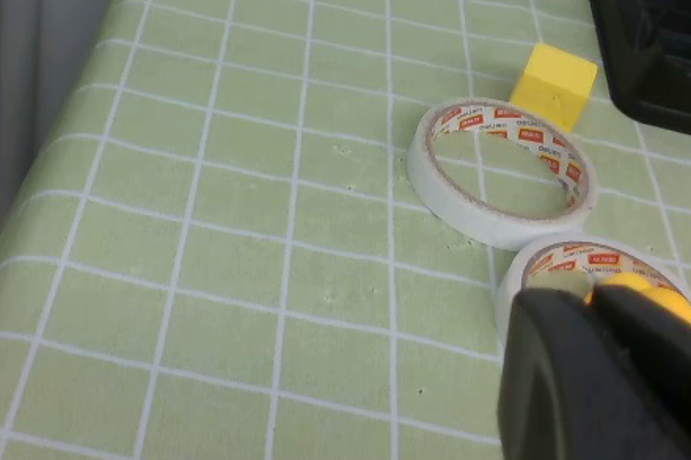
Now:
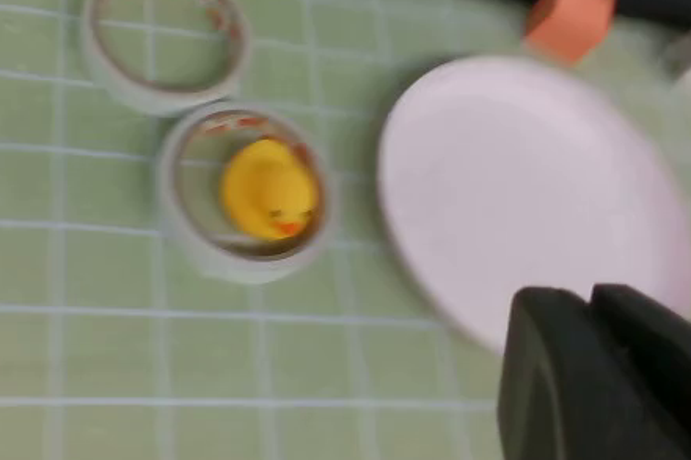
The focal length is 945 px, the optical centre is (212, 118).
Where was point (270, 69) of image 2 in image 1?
[616, 216]
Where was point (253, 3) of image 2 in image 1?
[589, 155]
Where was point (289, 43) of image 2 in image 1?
[634, 194]
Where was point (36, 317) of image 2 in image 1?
[377, 424]
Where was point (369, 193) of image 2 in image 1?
out of view
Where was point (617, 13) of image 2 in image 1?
out of view
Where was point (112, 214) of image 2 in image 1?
[453, 333]
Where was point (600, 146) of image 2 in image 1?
out of view
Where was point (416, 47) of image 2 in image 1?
out of view
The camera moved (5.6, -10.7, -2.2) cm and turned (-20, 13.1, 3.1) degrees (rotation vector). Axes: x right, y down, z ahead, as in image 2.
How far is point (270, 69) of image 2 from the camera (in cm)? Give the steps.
Match in image 1: (616, 216)
Lens distortion: small
Without the rotation = (616, 216) rotated by (20, -13.1, -3.1) degrees = (381, -131)
Shift in y = -131 - 69 = -200 px
Pixels from centre = -131 - 118 = -249 px
Depth = (focal length * move down - pixels from centre * move ahead) / shift = (945 * (-10.7) - (-249) * (-2.2)) / (-200) = (-10111.5 - 547.8) / (-200) = -10659.3 / (-200) = 53.3 cm
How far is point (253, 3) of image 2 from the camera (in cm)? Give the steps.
Match in image 1: (589, 155)
Lens distortion: small
Without the rotation = (589, 155) rotated by (20, -13.1, -3.1) degrees = (359, -192)
Shift in y = -192 - 3 = -195 px
Pixels from centre = -192 - 118 = -310 px
Depth = (focal length * move down - pixels from centre * move ahead) / shift = (945 * (-10.7) - (-310) * (-2.2)) / (-195) = (-10111.5 - 682) / (-195) = -10793.5 / (-195) = 55.4 cm
